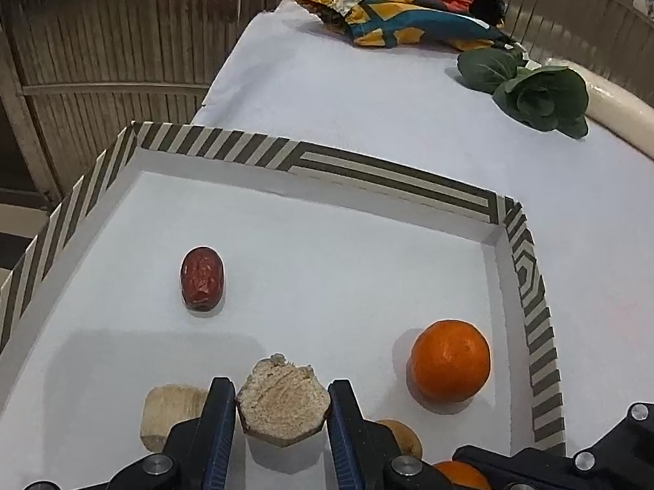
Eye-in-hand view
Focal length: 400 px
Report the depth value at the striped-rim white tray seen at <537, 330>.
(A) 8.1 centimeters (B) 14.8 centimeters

B

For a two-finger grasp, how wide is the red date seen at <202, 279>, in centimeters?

1.9 centimeters

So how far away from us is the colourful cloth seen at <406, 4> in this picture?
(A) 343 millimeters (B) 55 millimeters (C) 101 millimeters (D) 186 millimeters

A

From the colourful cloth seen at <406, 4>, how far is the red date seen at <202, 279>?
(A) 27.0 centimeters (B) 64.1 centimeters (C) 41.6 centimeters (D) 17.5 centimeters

C

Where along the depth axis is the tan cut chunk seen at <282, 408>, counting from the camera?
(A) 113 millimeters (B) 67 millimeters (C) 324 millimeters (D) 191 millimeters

A

